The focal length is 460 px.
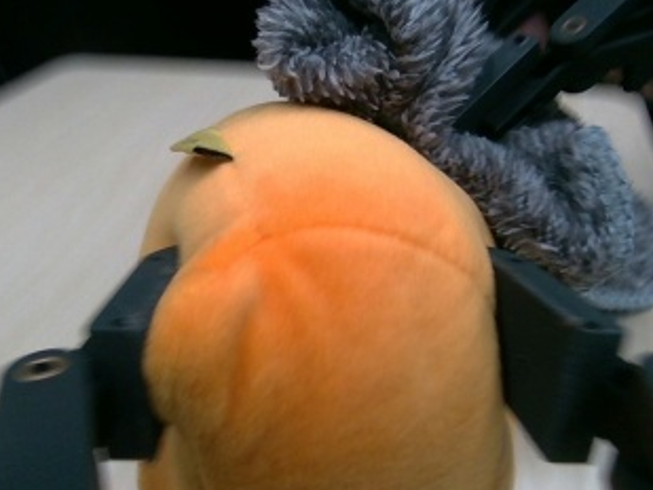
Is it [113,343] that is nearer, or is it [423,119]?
[113,343]

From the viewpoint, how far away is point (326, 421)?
6.8 centimetres

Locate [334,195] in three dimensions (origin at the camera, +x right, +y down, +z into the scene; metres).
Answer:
(0.001, -0.008, 0.075)

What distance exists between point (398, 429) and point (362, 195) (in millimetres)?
37

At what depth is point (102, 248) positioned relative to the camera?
0.273 metres

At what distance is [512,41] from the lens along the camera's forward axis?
0.117 m

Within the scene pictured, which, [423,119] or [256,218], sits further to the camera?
[423,119]

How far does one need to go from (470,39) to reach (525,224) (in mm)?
47

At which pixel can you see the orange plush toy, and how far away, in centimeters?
[318,309], 6.8 centimeters

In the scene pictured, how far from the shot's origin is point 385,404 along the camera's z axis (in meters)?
0.069

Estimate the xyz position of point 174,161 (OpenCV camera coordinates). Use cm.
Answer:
(-11.8, -6.5, 34.7)

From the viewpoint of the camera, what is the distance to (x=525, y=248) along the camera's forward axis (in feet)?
0.399

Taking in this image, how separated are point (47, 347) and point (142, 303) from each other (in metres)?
0.185

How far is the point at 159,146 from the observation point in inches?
14.41

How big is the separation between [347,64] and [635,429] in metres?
0.082

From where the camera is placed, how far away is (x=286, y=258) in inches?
2.70

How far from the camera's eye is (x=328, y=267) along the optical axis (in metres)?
0.069
